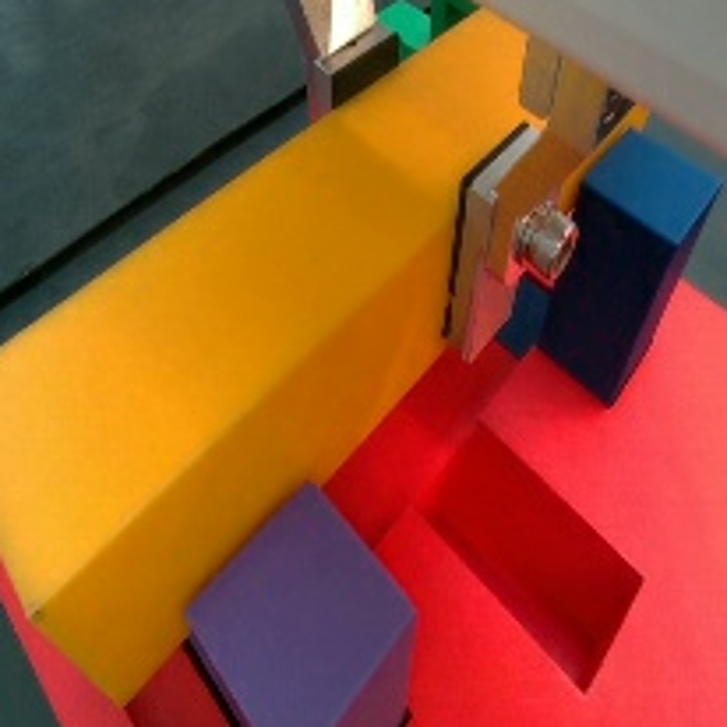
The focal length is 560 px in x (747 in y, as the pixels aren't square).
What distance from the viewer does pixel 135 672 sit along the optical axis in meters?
0.10

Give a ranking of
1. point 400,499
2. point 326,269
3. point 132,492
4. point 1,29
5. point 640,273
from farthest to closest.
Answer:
point 1,29 > point 400,499 > point 640,273 > point 326,269 > point 132,492

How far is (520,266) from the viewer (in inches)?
4.43

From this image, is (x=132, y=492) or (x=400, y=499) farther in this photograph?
(x=400, y=499)

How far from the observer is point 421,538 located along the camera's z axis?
164mm

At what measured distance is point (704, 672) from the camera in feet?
0.47

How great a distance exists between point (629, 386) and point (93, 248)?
0.28 m

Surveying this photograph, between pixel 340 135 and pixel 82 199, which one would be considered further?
pixel 82 199

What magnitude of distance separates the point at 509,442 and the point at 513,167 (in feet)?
0.29

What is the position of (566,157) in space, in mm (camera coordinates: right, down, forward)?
(38, -29, 103)

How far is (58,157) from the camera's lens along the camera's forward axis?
0.30 m

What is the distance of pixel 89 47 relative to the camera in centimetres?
30.6

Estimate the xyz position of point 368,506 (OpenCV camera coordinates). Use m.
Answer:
(0.002, 0.035, 0.181)

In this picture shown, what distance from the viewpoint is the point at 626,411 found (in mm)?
185

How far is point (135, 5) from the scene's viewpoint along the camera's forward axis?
1.042ft

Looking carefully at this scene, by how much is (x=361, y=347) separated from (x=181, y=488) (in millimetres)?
39

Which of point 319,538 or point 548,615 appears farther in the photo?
point 548,615

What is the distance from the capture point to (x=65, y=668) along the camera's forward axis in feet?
0.48

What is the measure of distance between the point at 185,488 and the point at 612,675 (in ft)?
0.40

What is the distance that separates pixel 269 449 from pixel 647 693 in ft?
0.38

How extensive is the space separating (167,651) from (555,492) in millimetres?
119

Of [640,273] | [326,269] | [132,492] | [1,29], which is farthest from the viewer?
[1,29]

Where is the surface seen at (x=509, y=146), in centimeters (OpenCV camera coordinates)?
(3.1, -3.4, 11.6)
